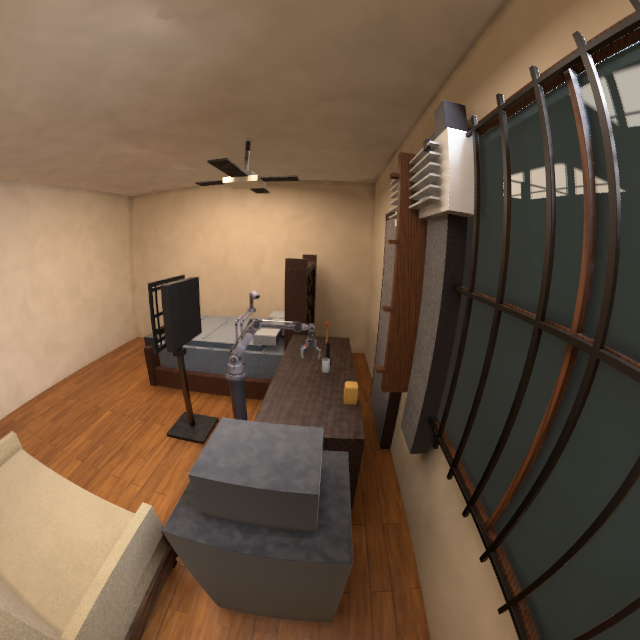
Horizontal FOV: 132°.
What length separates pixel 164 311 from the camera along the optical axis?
1.976 meters

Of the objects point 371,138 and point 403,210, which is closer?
point 403,210

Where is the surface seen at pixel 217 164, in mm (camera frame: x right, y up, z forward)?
(-838, 1271, 1918)

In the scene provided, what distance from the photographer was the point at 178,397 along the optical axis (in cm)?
314.6

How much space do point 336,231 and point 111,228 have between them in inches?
166.14

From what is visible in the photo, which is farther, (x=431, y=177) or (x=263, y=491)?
(x=431, y=177)

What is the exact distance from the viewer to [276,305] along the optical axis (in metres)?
4.835

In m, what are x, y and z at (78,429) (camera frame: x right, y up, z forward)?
(-2.718, -1.232, 2.112)

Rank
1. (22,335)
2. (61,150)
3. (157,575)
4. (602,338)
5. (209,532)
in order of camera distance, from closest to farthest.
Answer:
(602,338) → (209,532) → (157,575) → (61,150) → (22,335)

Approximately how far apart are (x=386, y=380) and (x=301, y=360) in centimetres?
75.8

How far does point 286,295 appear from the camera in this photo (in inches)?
110.07

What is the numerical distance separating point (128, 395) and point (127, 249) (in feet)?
10.515

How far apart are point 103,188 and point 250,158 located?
2.844 m

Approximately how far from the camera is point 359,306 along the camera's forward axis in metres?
4.770

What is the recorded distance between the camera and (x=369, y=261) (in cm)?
456.2

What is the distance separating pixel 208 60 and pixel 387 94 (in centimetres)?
119.6

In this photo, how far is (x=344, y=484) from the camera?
3.232 ft

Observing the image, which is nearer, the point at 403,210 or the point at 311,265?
the point at 403,210

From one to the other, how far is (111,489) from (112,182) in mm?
4229

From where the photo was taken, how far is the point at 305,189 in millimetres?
4296

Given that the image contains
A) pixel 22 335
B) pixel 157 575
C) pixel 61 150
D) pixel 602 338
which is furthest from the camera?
pixel 22 335

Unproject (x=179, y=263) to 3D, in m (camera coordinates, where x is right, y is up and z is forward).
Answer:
(-2.652, 1.066, 4.711)

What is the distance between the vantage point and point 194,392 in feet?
10.875
